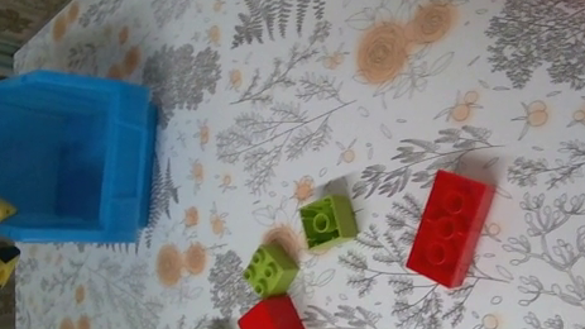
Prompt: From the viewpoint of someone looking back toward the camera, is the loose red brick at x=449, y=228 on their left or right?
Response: left

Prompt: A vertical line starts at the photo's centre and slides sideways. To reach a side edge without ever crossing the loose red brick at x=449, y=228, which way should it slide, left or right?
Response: left

